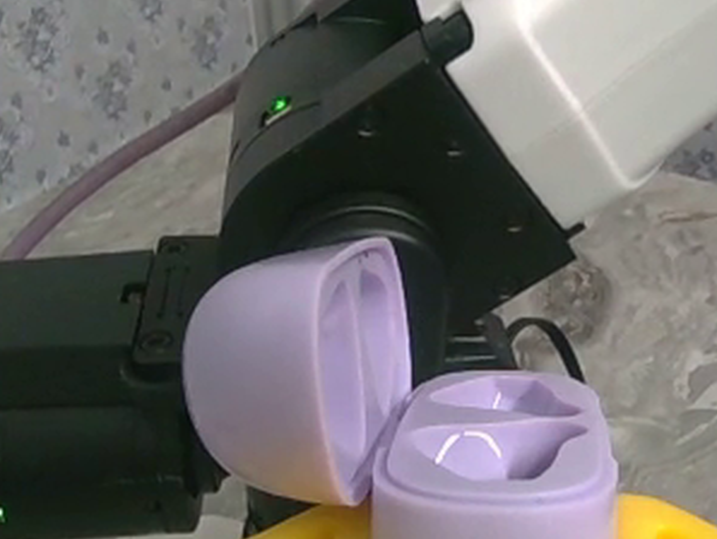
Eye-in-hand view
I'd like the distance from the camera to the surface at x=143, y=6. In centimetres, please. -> I'd say 79.9 cm.
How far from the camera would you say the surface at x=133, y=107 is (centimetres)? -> The camera is 82.5 cm from the surface at x=133, y=107.
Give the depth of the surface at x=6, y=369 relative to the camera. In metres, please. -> 0.216 m, roughly.
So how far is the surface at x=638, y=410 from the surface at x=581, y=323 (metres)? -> Estimated: 0.079 m.
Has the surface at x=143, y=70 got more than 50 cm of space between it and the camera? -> yes
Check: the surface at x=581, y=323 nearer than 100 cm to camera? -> yes
